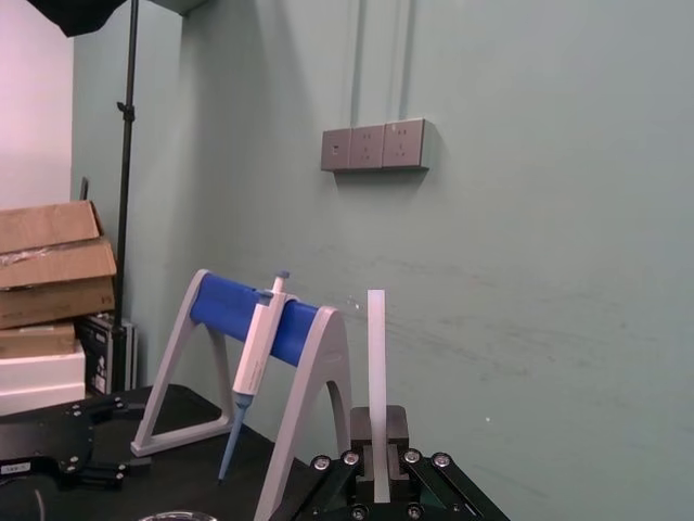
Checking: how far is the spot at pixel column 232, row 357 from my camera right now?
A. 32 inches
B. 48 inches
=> B.
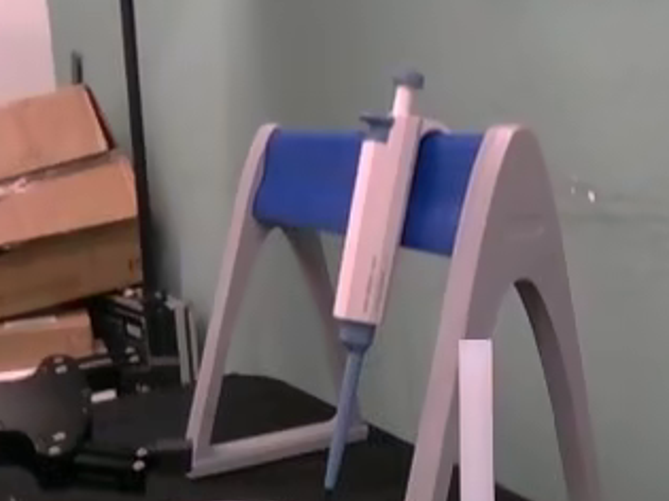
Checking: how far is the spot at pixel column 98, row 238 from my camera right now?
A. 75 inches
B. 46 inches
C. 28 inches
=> A.
